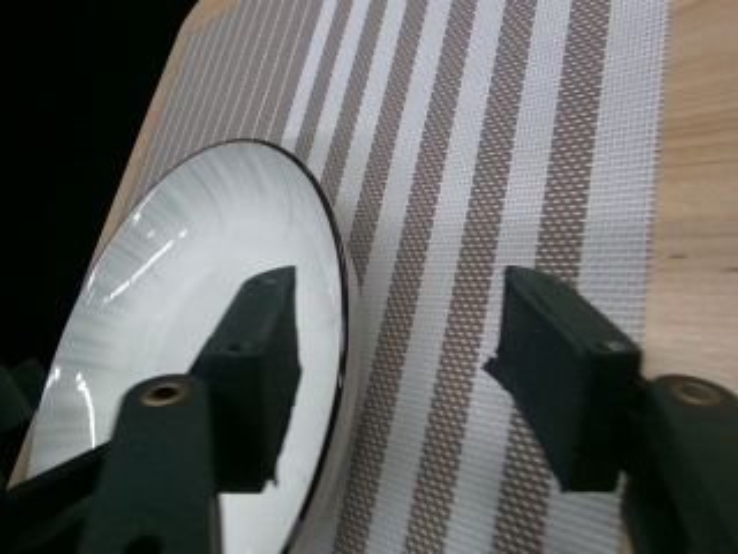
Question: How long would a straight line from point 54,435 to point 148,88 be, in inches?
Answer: 11.3

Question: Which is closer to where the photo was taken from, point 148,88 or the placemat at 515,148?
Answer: placemat at 515,148

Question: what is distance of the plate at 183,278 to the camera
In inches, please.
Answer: 8.9

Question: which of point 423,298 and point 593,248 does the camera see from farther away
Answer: point 423,298

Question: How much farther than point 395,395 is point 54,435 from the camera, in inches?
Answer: 2.7

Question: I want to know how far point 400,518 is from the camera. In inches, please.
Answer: 5.1

